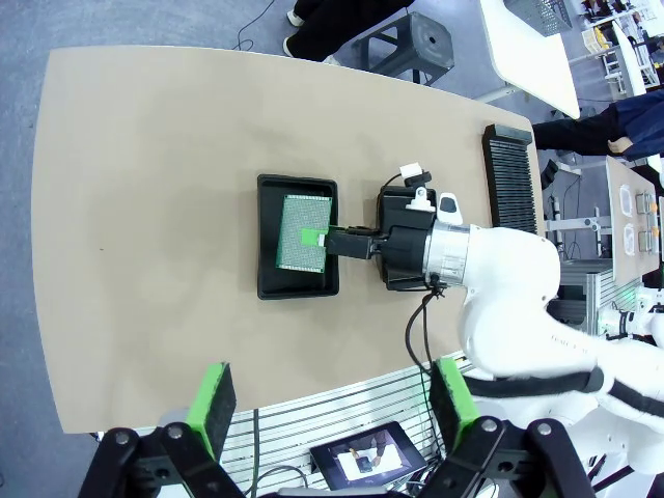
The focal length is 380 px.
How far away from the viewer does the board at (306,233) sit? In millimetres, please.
542 millimetres
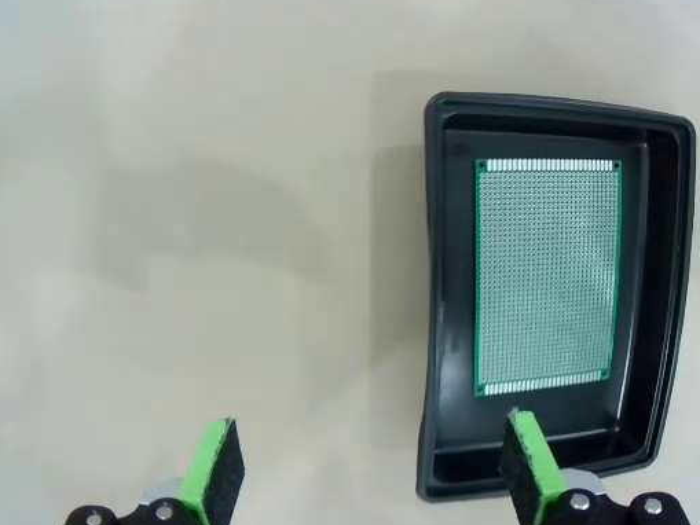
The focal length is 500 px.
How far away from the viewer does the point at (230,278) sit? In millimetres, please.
232 millimetres
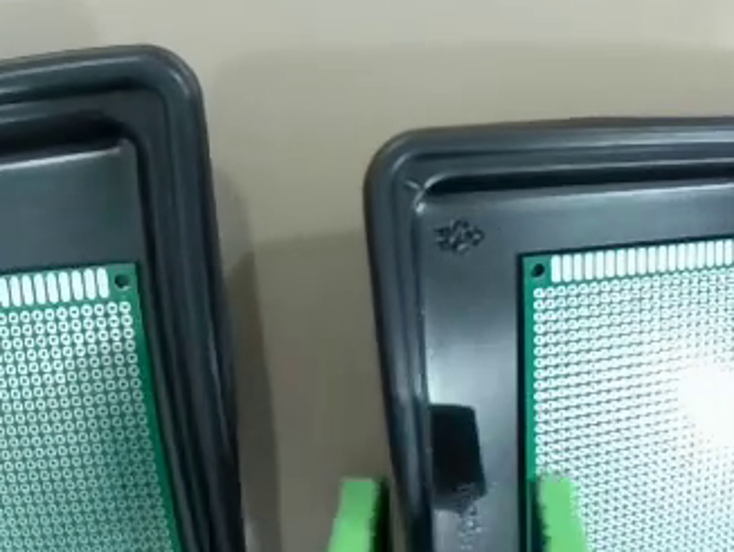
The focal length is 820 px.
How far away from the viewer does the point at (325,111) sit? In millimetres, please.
154 millimetres
